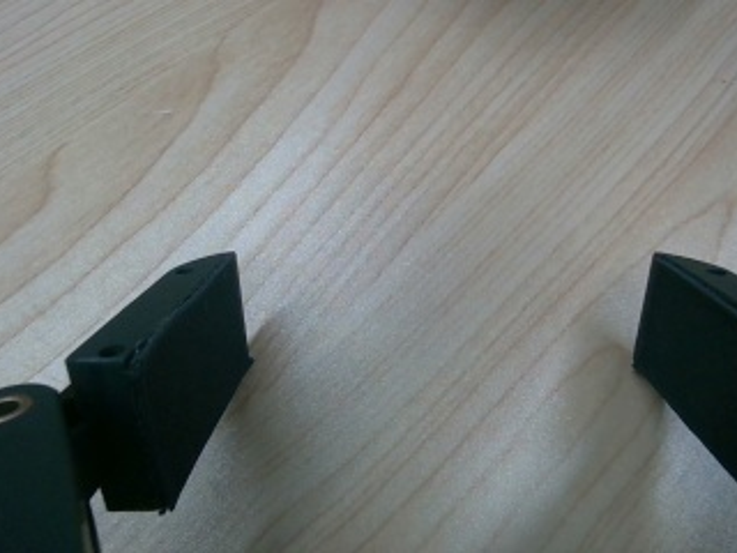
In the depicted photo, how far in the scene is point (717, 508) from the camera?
0.086 meters

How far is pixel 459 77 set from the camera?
0.135 m

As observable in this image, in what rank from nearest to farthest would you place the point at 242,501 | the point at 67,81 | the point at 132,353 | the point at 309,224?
the point at 132,353 → the point at 242,501 → the point at 309,224 → the point at 67,81

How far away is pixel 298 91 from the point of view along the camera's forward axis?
0.445ft

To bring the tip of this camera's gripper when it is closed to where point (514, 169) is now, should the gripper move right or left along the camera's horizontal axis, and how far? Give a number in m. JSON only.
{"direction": "right", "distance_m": 0.019}

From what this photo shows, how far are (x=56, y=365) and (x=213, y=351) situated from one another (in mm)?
47

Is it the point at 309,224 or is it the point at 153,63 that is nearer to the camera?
the point at 309,224

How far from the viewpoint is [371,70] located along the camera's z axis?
0.452ft

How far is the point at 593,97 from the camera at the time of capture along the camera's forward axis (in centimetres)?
13.0

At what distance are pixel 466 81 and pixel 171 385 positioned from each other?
108 millimetres

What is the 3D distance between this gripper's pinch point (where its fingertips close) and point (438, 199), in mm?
26

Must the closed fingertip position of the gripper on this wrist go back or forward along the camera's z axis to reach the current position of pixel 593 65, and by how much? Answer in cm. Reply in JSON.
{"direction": "forward", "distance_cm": 2.2}

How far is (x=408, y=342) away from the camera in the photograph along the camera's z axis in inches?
4.07

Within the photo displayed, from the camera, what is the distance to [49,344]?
10.8 centimetres

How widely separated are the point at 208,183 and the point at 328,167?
2.9cm

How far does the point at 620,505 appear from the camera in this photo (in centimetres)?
8.7

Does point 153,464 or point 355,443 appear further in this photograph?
point 355,443

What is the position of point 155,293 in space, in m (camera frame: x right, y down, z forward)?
(-0.032, 0.003, 0.077)

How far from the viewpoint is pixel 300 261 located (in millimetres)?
113

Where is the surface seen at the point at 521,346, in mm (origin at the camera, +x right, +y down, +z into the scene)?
(32, 14, 101)

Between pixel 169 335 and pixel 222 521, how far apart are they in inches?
1.66

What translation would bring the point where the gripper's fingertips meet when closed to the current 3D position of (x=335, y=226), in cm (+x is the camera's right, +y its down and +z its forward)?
(-2.5, -1.9, 0.4)

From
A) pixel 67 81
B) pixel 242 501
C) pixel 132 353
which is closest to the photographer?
pixel 132 353

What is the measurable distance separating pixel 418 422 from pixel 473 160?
65 millimetres

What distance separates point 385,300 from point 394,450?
0.031 meters

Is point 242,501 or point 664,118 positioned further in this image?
point 664,118

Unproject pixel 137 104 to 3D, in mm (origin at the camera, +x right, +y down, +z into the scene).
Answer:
(-61, -46, 136)
